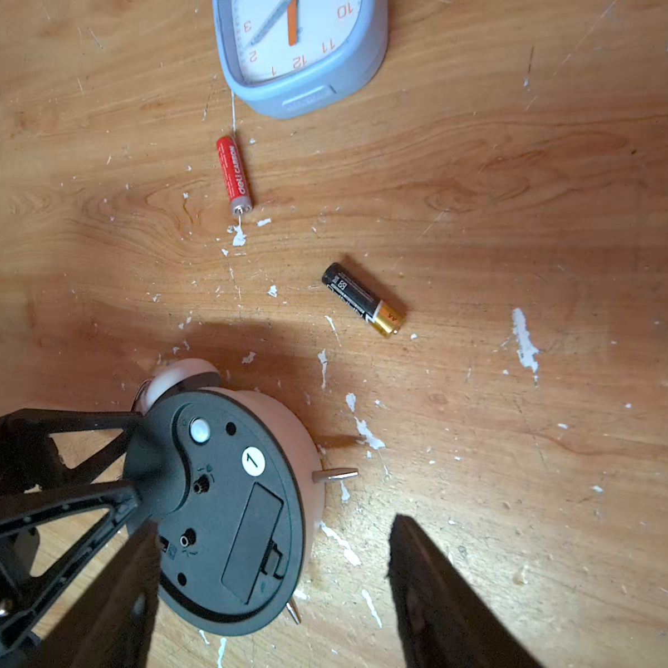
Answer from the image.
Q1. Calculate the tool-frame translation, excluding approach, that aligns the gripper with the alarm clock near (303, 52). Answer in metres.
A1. Go 0.011 metres right and 0.121 metres up.

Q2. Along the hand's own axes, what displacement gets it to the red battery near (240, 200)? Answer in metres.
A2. Shift 0.027 metres left, 0.048 metres up and 0.186 metres forward.

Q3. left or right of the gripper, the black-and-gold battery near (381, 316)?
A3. Confirmed: right.

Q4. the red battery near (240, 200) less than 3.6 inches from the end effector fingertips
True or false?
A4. False.

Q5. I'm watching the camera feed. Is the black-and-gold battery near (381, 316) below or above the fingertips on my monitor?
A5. The black-and-gold battery near (381, 316) appears above the fingertips in the picture.

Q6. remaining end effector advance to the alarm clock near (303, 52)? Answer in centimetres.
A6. Roughly 17.8 centimetres.

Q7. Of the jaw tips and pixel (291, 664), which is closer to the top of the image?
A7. The jaw tips are closer to the top edge than pixel (291, 664).

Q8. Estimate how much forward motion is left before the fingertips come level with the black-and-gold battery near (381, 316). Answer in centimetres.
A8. 11.5 centimetres ahead.

